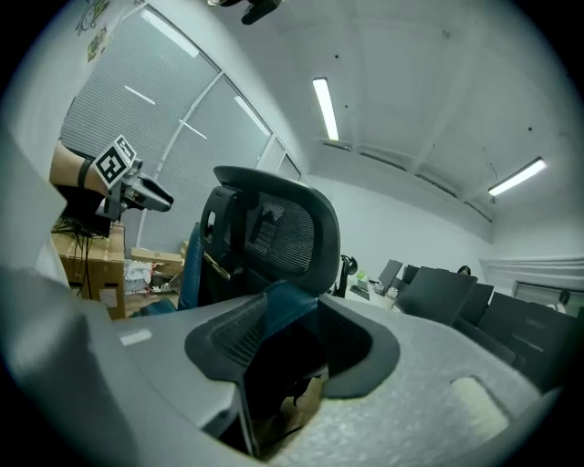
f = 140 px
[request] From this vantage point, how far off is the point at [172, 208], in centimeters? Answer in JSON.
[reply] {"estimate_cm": 119.1}
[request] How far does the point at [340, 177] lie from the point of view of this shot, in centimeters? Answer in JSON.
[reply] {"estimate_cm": 297.8}
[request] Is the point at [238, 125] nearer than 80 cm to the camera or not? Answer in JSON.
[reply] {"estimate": false}
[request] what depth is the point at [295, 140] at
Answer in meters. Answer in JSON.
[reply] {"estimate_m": 2.376}
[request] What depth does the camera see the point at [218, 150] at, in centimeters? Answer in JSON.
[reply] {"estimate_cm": 137.3}
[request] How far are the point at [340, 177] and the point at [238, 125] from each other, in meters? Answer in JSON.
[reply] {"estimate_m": 2.370}
